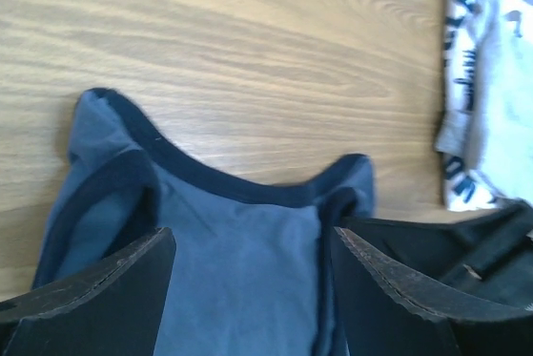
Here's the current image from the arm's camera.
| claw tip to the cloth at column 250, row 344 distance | 13.9 centimeters |
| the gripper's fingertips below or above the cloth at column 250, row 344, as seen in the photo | above |
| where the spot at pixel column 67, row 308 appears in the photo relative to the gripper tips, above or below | below |
